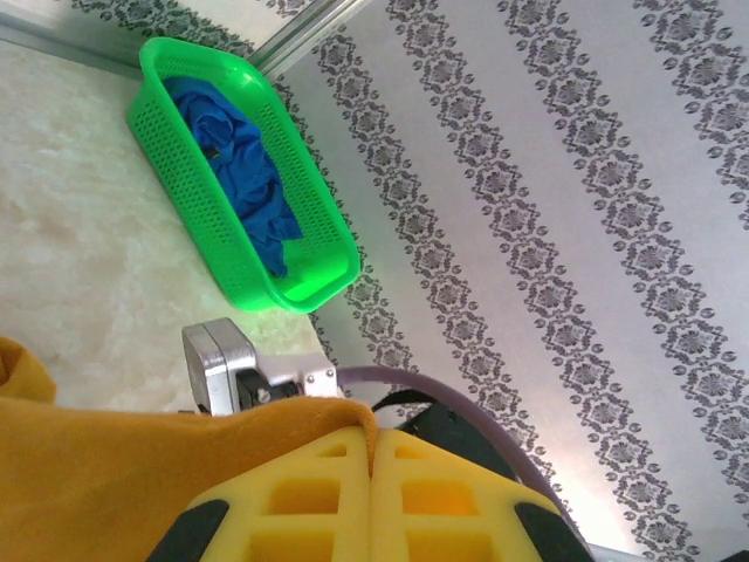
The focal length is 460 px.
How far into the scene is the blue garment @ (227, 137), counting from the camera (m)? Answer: 0.588 metres, roughly.
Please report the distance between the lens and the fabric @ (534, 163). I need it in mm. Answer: That's 630 millimetres.
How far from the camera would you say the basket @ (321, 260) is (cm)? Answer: Looks like 75.4 centimetres.
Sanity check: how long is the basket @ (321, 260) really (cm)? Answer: I make the basket @ (321, 260) about 37.2 centimetres.
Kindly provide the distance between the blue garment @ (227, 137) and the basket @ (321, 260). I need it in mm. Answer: About 246 millimetres, straight-line.
